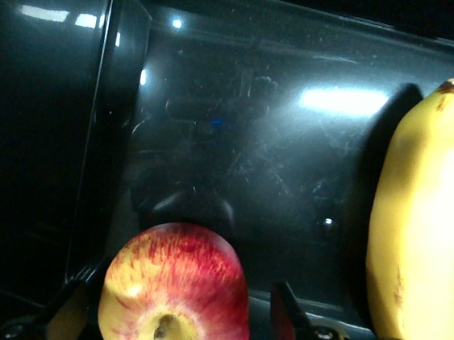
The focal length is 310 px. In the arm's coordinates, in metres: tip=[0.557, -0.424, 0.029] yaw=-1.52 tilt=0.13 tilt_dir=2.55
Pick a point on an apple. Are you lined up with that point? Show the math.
Apple: at (175, 296)
Spot straight below the gripper: (178, 297)
Offset right in the image ~ 0.004 m
Offset up in the image ~ 0.022 m
Image right, in the arm's axes = (cos(yaw), sin(yaw)) = (cos(-1.52), sin(-1.52)) = (0.051, -0.999)
Image up, in the arm's axes = (-sin(yaw), cos(yaw)) = (0.999, 0.051)
Move = offset right * image right + offset up * image up = 0.004 * (0.051, -0.999) + 0.022 * (0.999, 0.051) = (0.022, -0.003) m
New position = tip + move = (0.557, -0.424) + (0.022, -0.003) = (0.579, -0.427) m
Length of the move = sqrt(0.022**2 + (-0.003)**2) = 0.022 m
Lined up (within 0.02 m)? 0.022 >= 0.02, so no
